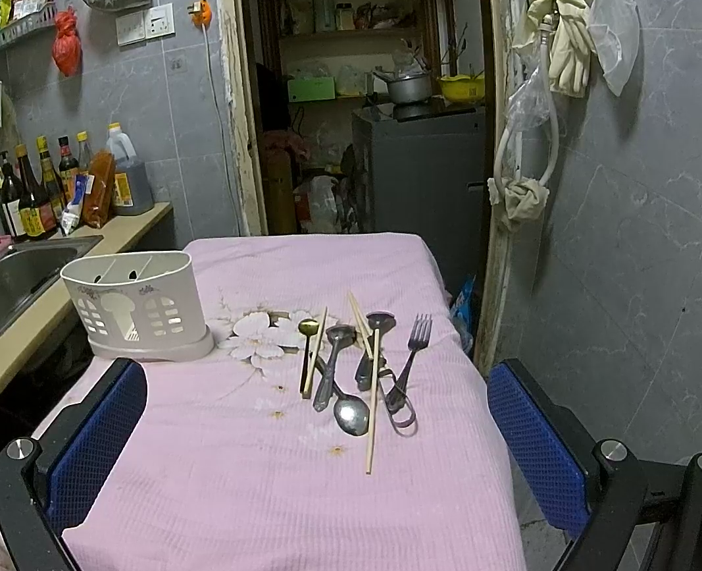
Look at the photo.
Between the small gold spoon at (308, 328) and the table at (285, 526), which is nearer the lens? Reply in plain English.
In the depth comparison of the table at (285, 526) and the small gold spoon at (308, 328), the closer one is the table.
distance from camera to the surface at (88, 249)? Reply in plain English.
Along the camera's viewing axis, the surface at (88, 249) is 30.5in out.
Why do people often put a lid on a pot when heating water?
A lid keeps heat in, so the water boils sooner.
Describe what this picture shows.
Two gripper fingers with blue pads are over a table with a pink floral cloth, where spoons, a fork and chopsticks lie near a white utensil holder in a tiled kitchen.
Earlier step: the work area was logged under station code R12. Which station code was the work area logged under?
Station code R12.
Roughly how far is the big spoon at (349, 411) from the white holder at (136, 306) in the actual scene? Reply in plain English.
The white holder at (136, 306) lies at a distance from the big spoon at (349, 411) of about 10.8in.
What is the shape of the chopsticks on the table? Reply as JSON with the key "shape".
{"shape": "long, thin and straight"}
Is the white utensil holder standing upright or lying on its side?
The white utensil holder is standing upright.
